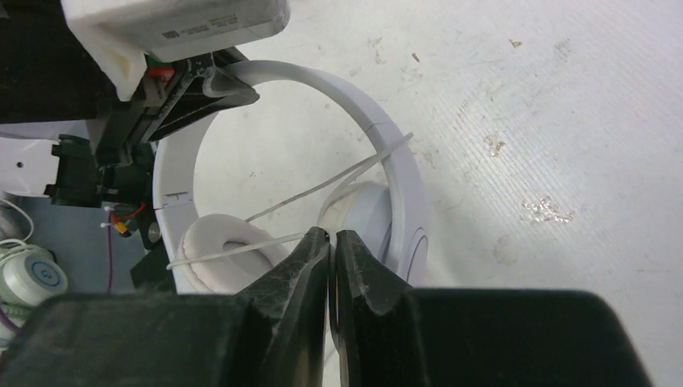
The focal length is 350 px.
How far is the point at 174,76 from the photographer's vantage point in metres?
0.12

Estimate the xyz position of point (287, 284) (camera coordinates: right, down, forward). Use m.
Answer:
(-0.012, 0.022, 0.085)

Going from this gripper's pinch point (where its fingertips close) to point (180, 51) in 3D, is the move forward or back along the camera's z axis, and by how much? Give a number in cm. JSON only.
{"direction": "back", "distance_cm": 4.2}

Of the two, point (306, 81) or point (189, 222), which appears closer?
point (306, 81)

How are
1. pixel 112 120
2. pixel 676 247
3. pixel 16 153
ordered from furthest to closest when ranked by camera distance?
pixel 16 153
pixel 676 247
pixel 112 120

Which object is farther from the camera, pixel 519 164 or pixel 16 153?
pixel 16 153

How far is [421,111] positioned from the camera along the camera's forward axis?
348 mm

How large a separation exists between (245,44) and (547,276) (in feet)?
1.49

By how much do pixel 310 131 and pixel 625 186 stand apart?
29.9 centimetres

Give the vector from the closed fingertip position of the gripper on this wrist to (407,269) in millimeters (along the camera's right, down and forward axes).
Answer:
(35, 18, 17)

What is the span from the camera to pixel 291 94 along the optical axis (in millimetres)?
431

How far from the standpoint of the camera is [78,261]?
2.043ft

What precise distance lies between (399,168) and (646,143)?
221mm

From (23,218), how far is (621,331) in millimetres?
941

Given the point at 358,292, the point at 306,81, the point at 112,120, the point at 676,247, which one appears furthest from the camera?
the point at 676,247

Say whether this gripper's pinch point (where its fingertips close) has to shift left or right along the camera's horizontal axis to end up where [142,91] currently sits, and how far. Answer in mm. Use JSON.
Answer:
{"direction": "left", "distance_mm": 64}

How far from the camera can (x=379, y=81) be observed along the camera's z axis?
0.38 m

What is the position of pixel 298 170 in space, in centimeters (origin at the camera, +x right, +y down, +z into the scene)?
(-4.8, -2.6, 41.3)

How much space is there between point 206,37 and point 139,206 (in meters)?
0.51

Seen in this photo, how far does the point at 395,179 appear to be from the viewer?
170 millimetres

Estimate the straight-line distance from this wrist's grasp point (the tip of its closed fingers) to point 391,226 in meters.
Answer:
0.04

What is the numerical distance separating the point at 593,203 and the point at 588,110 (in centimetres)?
7.5

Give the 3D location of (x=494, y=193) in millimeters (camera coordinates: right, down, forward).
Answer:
(137, 1, 307)

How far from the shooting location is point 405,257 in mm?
166

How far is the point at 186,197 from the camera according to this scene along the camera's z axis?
0.26m

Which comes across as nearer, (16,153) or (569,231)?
(569,231)

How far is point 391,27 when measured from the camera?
37.6cm
